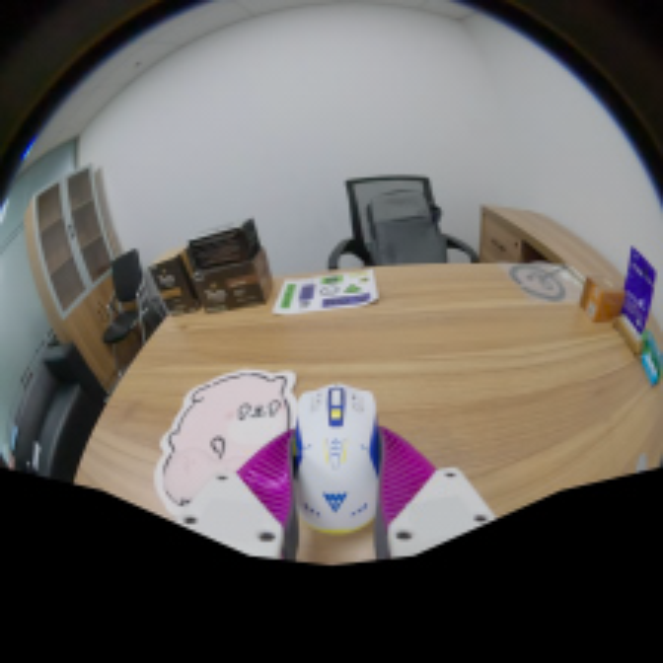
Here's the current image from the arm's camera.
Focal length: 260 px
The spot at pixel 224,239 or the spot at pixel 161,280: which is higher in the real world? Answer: the spot at pixel 224,239
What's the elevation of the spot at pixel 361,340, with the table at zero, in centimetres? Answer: 0.0 cm
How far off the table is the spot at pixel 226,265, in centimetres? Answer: 9.9 cm
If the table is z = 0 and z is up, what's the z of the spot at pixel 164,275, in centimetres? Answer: 11.1 cm
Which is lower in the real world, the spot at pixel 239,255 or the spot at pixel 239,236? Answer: the spot at pixel 239,255
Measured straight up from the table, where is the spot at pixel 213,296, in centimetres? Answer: 4.1 cm
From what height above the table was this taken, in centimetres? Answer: 25.5 cm
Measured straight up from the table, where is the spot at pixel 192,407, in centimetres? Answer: 0.0 cm
